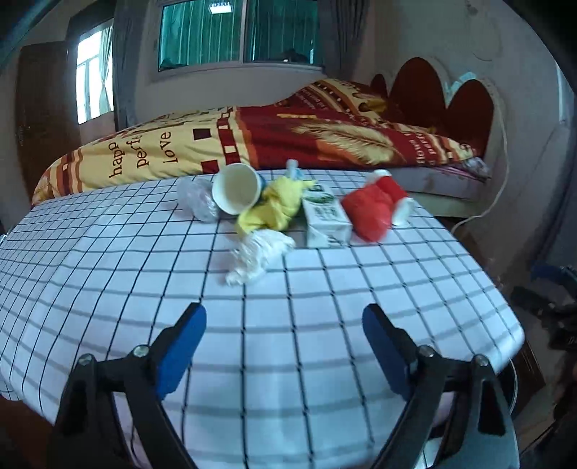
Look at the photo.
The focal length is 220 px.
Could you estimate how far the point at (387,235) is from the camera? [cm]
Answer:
30.9 cm
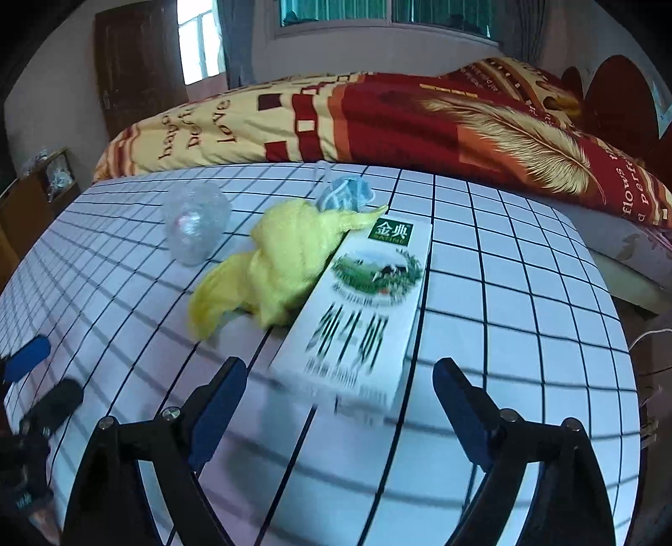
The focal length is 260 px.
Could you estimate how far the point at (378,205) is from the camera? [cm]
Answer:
25.2 cm
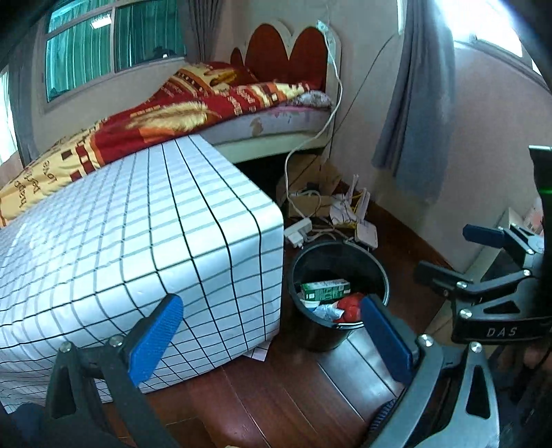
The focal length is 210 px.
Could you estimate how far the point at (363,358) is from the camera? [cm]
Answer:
50.7 cm
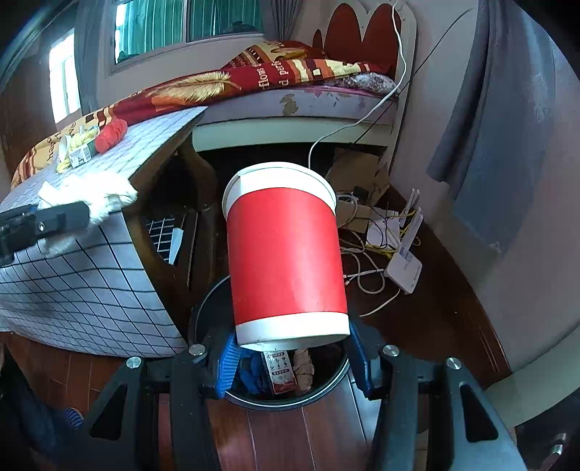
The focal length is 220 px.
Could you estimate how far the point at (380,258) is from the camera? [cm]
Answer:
69.6 cm
